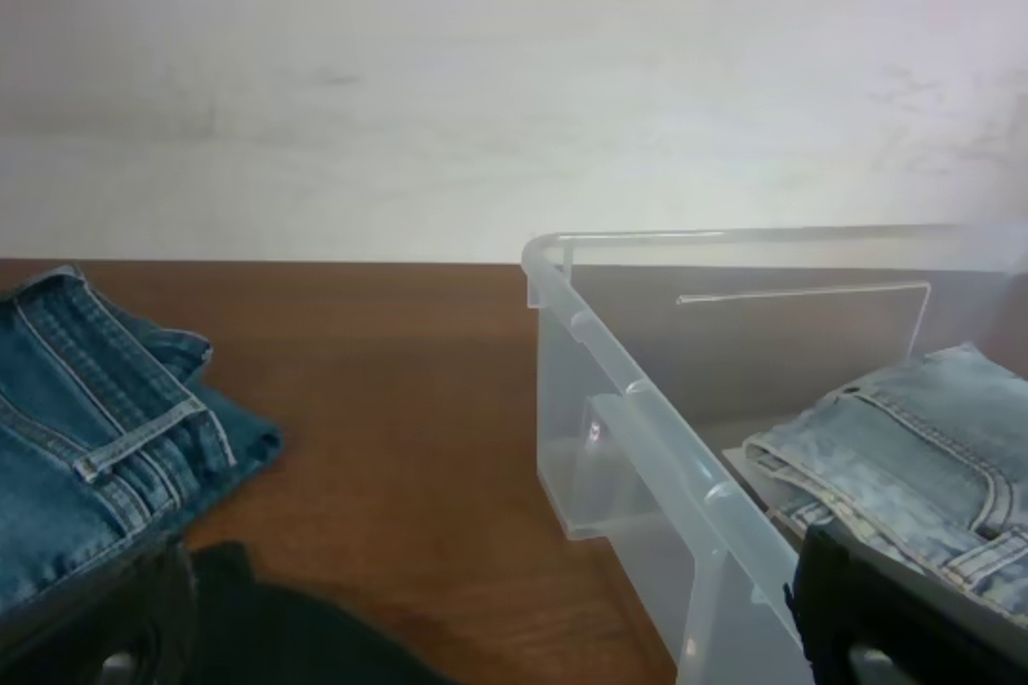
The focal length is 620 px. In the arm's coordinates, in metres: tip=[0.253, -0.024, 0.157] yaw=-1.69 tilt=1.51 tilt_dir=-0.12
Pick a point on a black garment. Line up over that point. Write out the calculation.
Black garment: pixel (288, 638)
Going straight down, the gripper lands: below the picture
Offset right in the picture ≈ -0.076 m
Offset up in the picture ≈ 0.096 m
Picture right, in the arm's axes = (cos(yaw), sin(yaw)) = (cos(-1.69), sin(-1.69)) = (-0.119, -0.993)
Picture up, in the arm's axes = (-sin(yaw), cos(yaw)) = (0.993, -0.119)
Move = offset right × picture right + offset up × picture up = -0.076 × (-0.119, -0.993) + 0.096 × (0.993, -0.119) = (0.104, 0.064) m
New position = tip + move = (0.253, -0.024) + (0.104, 0.064) = (0.357, 0.040) m
Distance to move = √(0.104² + 0.064²) = 0.122 m
Already lined up (within 0.02 m)? 0.122 ≥ 0.02, so no
